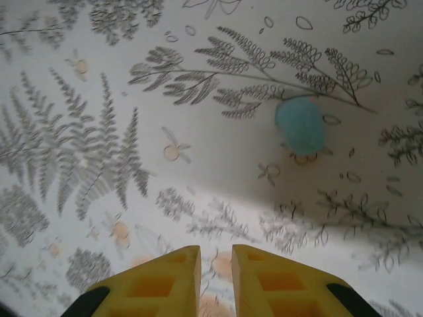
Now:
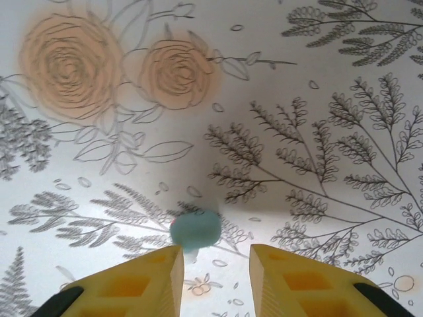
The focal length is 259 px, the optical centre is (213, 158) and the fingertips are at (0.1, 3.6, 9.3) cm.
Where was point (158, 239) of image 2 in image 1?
[259, 89]
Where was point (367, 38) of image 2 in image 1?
out of view
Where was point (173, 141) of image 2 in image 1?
out of view
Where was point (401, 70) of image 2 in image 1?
out of view
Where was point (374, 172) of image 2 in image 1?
out of view
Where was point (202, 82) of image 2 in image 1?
out of view
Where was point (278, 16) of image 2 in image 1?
out of view
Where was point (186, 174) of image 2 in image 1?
[294, 2]
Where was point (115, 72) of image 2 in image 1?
out of view
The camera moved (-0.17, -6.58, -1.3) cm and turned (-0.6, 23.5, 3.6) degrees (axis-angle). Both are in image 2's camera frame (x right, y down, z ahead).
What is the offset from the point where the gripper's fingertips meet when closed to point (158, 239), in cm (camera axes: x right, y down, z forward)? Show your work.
Match in image 1: (259, 89)
Lens distortion: small
Corrected for the turn = (259, 89) rotated by (0.6, -23.5, -3.6) degrees = (147, 86)
Shift in y = 86 − 239 = -153 px
Pixels from centre = 86 − 158 = -72 px
Depth = (focal length × move down − pixels from centre × move ahead) ÷ shift = (259 × (-6.58) − (-72) × (-1.3)) ÷ (-153) = (-1704.22 − 93.6) ÷ (-153) = -1797.82 ÷ (-153) = 11.8 cm
Right of the camera = (x − centre x) × depth ÷ focal length = (158 − 213) × 11.8 ÷ 259 = -2.5 cm
Down from the camera = (y − centre y) × depth ÷ focal length = (239 − 158) × 11.8 ÷ 259 = 3.7 cm
Offset = (right, down, depth) − fingertips = (-2.5, 3.7, 11.8) − (0.1, 3.6, 9.3) = (-2.6, 0.1, 2.5) cm
Between the fingers? no
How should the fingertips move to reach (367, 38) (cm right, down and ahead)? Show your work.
Match in image 1: out of view, so can't triangulate
Depth ≈ 9.4 cm
Right of the camera = (x − centre x) × depth ÷ focal length = (367 − 213) × 9.4 ÷ 259 = 5.6 cm
Down from the camera = (y − centre y) × depth ÷ focal length = (38 − 158) × 9.4 ÷ 259 = -4.4 cm
Offset = (right, down, depth) − fingertips = (5.6, -4.4, 9.4) − (0.1, 3.6, 9.3) = (5.5, -8.0, 0.1) cm
Between the fingers? no
